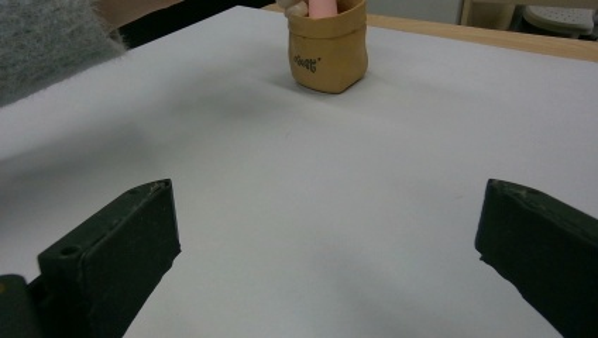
From the viewpoint of this photo, the surface at (567, 89) is 25.6 centimetres away.
From the lens, the surface at (192, 178) is about 25.6 centimetres away.
The estimated distance from the surface at (460, 121) to the surface at (137, 159) is 29.0 centimetres.
